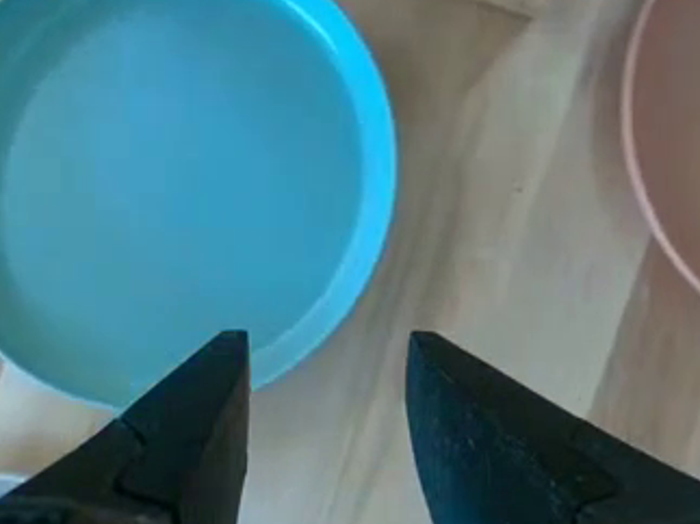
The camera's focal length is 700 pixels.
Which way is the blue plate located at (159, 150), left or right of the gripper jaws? left
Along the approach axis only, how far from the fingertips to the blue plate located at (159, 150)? 18.6 cm
